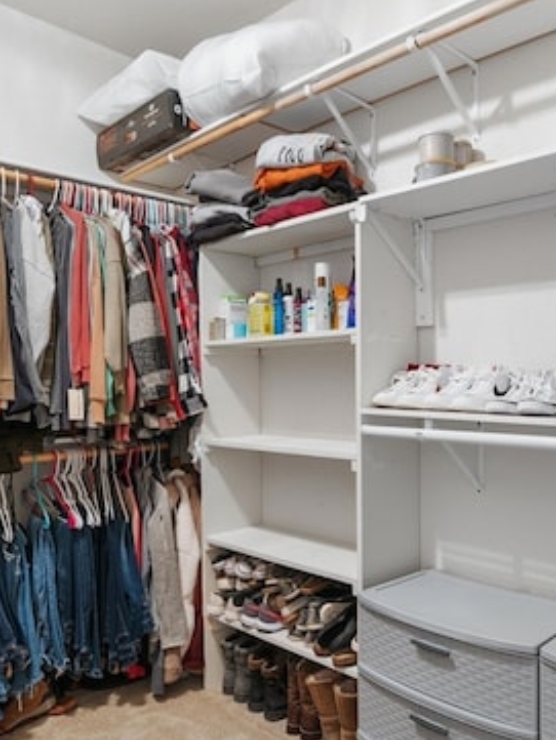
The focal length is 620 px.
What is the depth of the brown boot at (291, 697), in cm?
215.0
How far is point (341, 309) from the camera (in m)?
2.131
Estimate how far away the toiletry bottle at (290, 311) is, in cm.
224.0
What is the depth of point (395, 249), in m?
1.931
